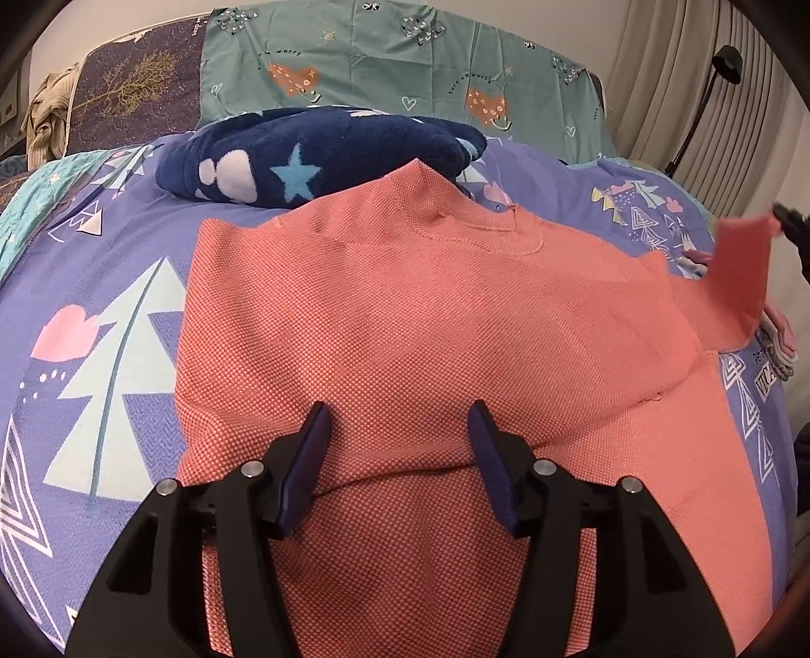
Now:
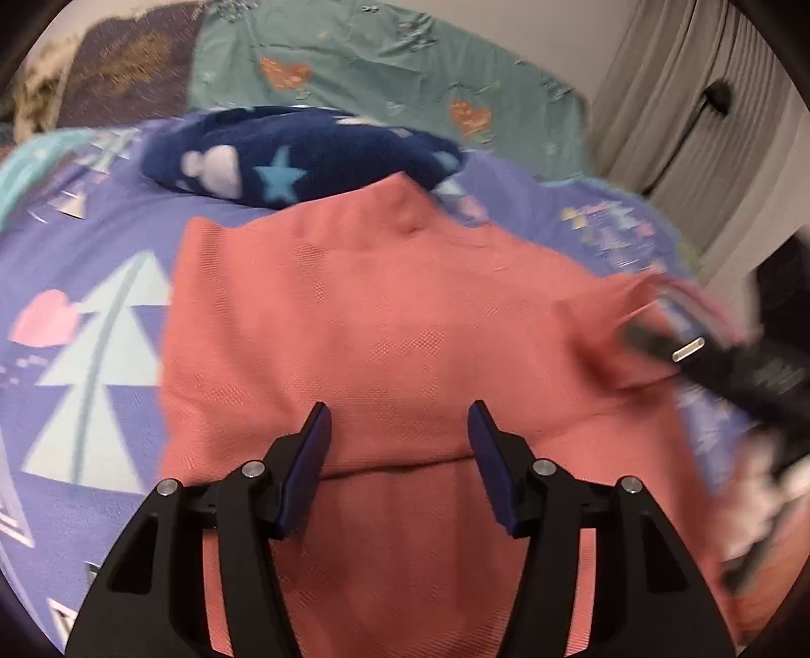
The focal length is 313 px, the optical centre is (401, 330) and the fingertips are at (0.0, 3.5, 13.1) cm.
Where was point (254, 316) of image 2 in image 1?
[271, 317]
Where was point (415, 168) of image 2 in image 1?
[433, 153]
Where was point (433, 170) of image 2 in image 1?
[453, 153]
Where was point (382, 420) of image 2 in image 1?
[402, 419]
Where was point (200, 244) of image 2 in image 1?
[214, 246]
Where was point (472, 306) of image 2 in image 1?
[502, 293]
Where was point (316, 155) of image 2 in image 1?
[330, 150]
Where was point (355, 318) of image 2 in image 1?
[378, 312]
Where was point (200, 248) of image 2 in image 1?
[214, 250]
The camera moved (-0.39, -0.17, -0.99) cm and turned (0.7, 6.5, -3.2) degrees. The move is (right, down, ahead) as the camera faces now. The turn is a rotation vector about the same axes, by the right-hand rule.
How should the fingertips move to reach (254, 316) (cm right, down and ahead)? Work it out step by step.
Same point in image 1: (271, 317)
Lens distortion: too large to triangulate
Estimated depth ≈ 13.6 cm
Right of the camera ≈ -6.9 cm
Down from the camera ≈ -0.6 cm
From the fingertips = (right, down, depth) - fingertips = (-6.9, -0.6, 13.6) - (0.0, 3.5, 13.1) = (-6.9, -4.1, 0.5) cm
Would closing now pinch that exact spot? no
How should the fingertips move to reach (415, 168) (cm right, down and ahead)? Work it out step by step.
Same point in image 1: (433, 153)
Lens distortion: too large to triangulate
Estimated depth ≈ 21.9 cm
Right of the camera ≈ 1.1 cm
Down from the camera ≈ -12.5 cm
From the fingertips = (right, down, depth) - fingertips = (1.1, -12.5, 21.9) - (0.0, 3.5, 13.1) = (1.1, -16.0, 8.8) cm
Would closing now pinch that exact spot? no
